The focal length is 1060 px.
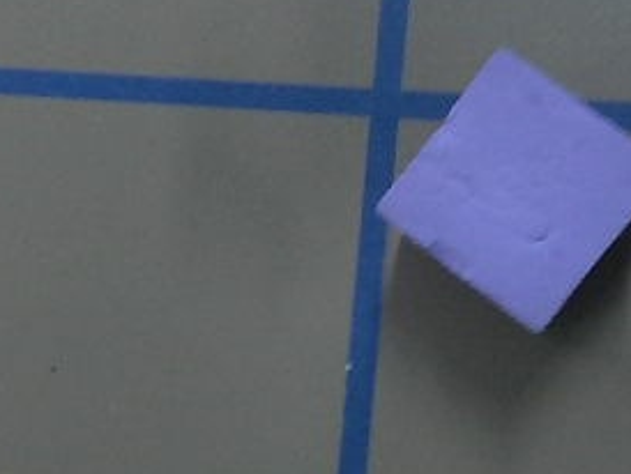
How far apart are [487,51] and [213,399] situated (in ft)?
0.484

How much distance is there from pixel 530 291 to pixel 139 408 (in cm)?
14.7

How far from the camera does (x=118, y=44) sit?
37.7 centimetres

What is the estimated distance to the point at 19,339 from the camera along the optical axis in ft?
1.227

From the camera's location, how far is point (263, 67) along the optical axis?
0.365m

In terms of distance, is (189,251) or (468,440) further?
(189,251)

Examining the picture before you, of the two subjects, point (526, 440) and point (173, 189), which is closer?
point (526, 440)

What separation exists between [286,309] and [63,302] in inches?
3.10

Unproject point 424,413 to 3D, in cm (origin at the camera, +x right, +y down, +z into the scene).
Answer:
(3.6, 5.7, 34.3)

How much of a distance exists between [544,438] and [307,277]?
0.307ft

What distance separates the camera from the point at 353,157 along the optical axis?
356 mm

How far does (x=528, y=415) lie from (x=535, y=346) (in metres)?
0.022

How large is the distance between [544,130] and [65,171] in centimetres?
17.2

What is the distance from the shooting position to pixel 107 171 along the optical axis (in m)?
0.373

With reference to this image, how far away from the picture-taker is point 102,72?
37.7 centimetres

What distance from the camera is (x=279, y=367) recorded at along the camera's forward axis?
0.355 metres

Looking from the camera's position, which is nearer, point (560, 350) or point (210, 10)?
point (560, 350)

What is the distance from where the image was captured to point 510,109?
29.4 cm

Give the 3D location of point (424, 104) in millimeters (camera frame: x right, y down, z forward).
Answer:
(36, -44, 353)

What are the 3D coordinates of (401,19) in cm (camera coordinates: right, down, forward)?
(2.9, -7.3, 35.6)

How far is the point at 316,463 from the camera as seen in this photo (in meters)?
0.349
